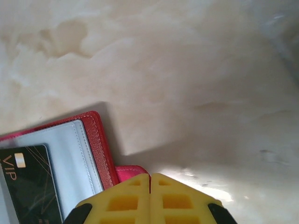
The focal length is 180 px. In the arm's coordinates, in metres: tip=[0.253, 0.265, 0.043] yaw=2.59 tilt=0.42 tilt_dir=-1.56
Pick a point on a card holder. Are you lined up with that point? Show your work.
Card holder: at (100, 145)
Spot straight below the gripper: (162, 159)
Offset right in the picture ~ -0.042 m
Offset up in the picture ~ 0.011 m
Picture right, in the arm's axes = (cos(yaw), sin(yaw)) = (cos(2.59), sin(2.59)) = (-0.852, 0.524)
Picture up, in the arm's axes = (-sin(yaw), cos(yaw)) = (-0.524, -0.852)
Move = offset right * picture right + offset up * picture up = -0.042 * (-0.852, 0.524) + 0.011 * (-0.524, -0.852) = (0.030, -0.031) m
Target = tip + move = (0.253, 0.265) + (0.030, -0.031) = (0.283, 0.234) m
Length of the move = sqrt(0.030**2 + (-0.031)**2) = 0.043 m
Lined up (within 0.02 m)? 0.043 >= 0.02, so no
